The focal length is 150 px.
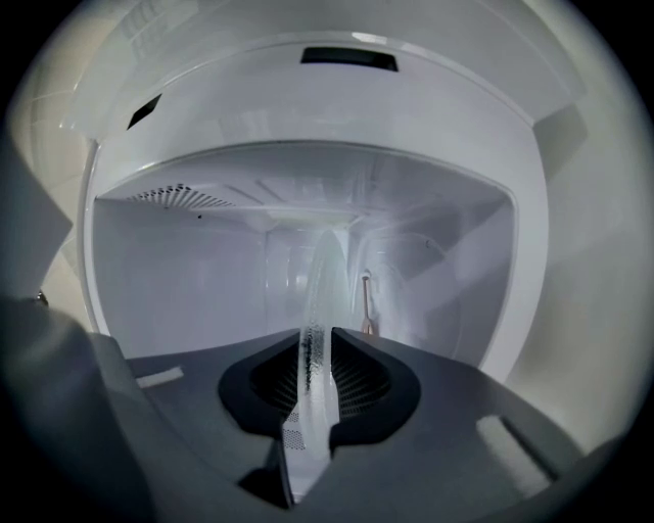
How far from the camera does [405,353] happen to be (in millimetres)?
64

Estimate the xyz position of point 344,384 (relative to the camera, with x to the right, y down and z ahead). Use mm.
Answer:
(11, 82, 85)

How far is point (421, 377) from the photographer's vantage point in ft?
0.158

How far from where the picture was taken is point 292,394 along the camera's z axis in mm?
77

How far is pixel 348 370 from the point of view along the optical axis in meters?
0.083

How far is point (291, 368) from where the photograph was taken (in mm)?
81

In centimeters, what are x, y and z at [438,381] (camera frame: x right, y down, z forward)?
(4.4, 4.9, 4.4)

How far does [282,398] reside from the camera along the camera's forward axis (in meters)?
0.067

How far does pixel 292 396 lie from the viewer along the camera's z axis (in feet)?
0.251

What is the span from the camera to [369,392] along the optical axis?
64mm

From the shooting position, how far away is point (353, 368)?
7.9 centimetres

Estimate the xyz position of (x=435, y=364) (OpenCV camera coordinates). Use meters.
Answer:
(0.049, 0.048, 0.054)
